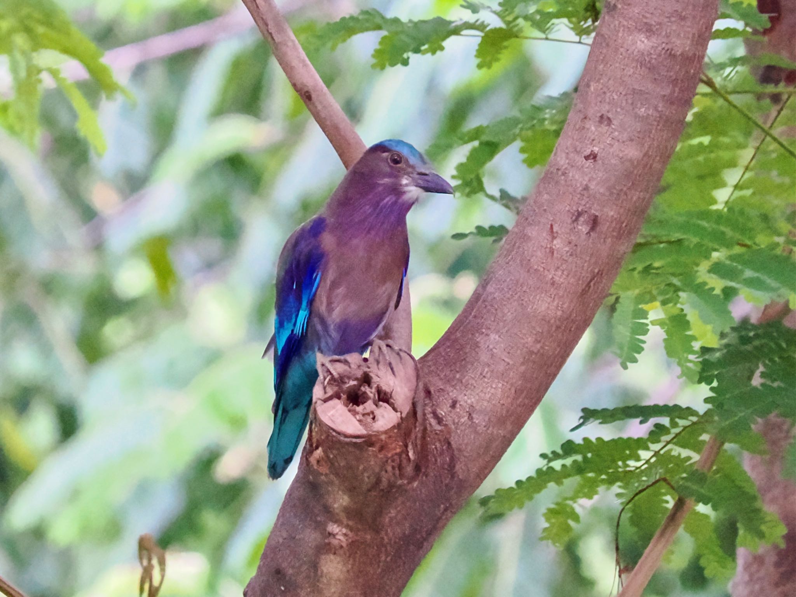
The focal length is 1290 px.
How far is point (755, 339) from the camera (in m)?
0.875
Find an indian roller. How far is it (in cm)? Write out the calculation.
Pixel: (342, 280)
Edges: (268, 473), (404, 142)
Size in pixels = √((404 − 268)² + (473 − 142)²) = 358 px
Actual size ≈ 29.0 cm
Depth = focal length × actual size / size in pixels = 1290 × 29.0 / 358 = 104.5 cm
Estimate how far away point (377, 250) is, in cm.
102.8
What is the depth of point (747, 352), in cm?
86.6
